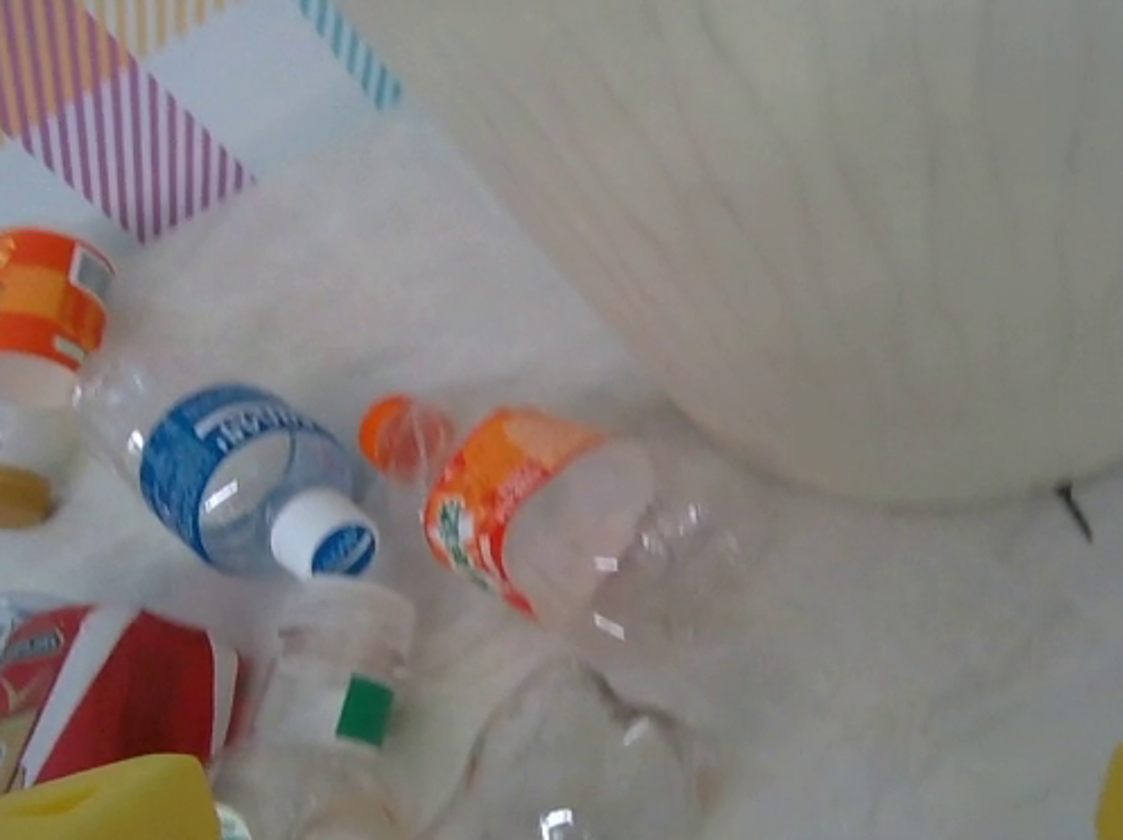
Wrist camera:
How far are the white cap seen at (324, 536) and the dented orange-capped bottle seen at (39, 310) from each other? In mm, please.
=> Approximately 258 mm
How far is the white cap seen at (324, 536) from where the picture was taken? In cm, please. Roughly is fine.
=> Approximately 29 cm
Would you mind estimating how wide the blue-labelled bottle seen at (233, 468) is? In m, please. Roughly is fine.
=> Approximately 0.06 m
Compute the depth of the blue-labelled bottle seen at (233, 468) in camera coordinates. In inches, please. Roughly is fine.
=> Approximately 12 in
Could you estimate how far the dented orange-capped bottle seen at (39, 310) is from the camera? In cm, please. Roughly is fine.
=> Approximately 43 cm
